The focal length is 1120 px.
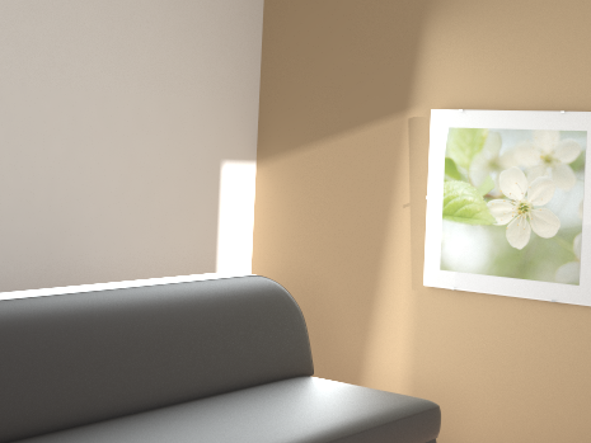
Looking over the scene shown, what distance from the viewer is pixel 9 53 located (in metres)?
4.38

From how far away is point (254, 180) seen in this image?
19.0 feet

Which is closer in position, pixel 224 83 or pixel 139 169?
pixel 139 169

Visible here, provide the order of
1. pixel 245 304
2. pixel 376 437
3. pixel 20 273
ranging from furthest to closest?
pixel 20 273 → pixel 245 304 → pixel 376 437

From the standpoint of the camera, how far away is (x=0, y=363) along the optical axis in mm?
3194

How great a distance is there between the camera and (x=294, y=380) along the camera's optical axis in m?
4.23

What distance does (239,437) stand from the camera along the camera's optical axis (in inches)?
132

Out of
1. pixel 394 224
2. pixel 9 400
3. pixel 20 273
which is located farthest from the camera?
pixel 394 224

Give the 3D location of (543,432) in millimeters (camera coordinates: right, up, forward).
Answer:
(1068, -910, 4925)

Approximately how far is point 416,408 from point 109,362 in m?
1.10

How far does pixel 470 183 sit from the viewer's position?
5.06 meters

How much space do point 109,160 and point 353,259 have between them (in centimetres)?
131

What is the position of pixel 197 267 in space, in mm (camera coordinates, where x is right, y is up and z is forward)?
(-479, -222, 5447)

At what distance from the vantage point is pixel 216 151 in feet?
18.1

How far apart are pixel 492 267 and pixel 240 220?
53.4 inches

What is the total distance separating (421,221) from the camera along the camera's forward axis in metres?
5.24

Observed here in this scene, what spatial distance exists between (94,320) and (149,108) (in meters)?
1.72

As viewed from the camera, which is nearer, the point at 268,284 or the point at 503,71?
the point at 268,284

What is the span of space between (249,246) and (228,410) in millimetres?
2169

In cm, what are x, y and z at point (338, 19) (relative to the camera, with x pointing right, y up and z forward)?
(21, 99, 547)

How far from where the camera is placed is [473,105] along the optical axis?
507 cm

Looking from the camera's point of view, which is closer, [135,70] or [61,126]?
[61,126]

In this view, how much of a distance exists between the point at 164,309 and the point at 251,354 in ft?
1.39
